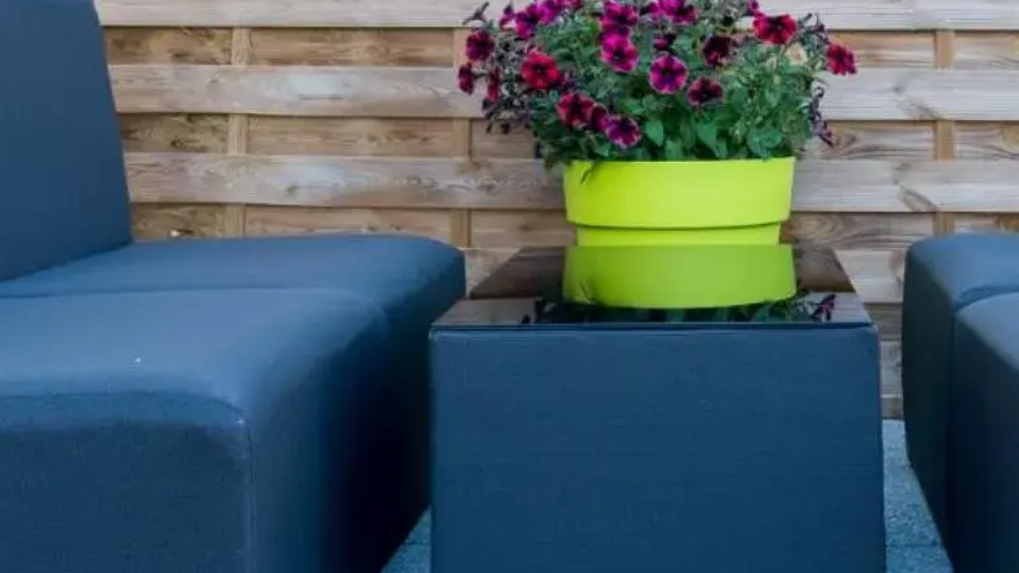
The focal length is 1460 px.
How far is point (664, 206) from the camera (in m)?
1.830
